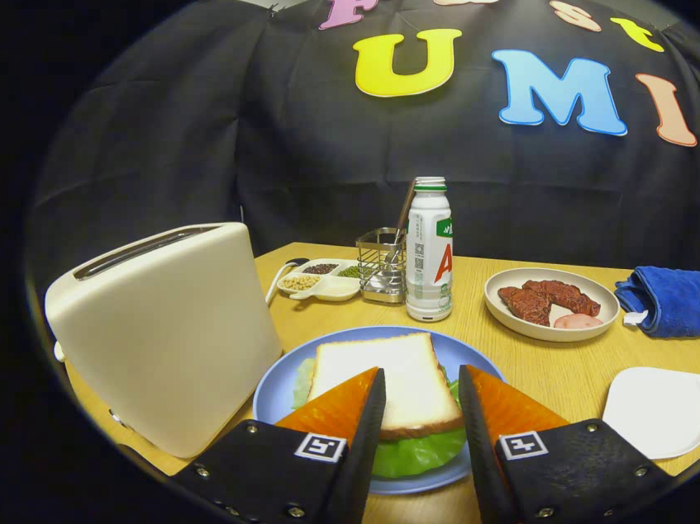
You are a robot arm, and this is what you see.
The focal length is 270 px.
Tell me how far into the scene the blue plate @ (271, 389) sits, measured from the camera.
approximately 8.4 inches

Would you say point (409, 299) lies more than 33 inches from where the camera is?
no

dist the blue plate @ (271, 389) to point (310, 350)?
approximately 2.6 inches

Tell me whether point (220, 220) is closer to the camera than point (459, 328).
no

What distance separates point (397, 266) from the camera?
approximately 16.1 inches

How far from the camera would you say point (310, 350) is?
approximately 10.4 inches

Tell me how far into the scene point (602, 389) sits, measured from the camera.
approximately 5.7 inches

